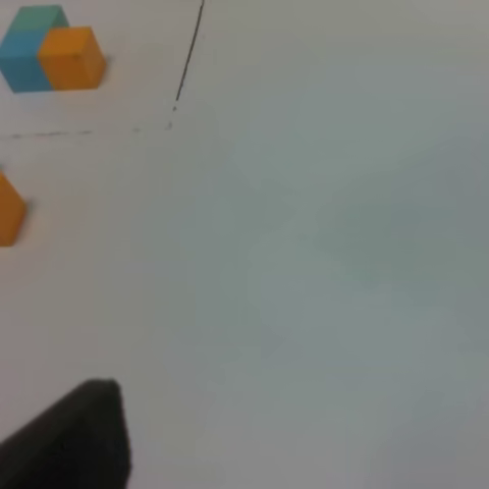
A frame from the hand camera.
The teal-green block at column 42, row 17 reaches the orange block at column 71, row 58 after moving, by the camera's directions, 4cm to the right, 5cm down and 3cm back.
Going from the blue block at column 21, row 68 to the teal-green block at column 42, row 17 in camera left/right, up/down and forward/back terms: 0cm to the right, 5cm up and 3cm forward.
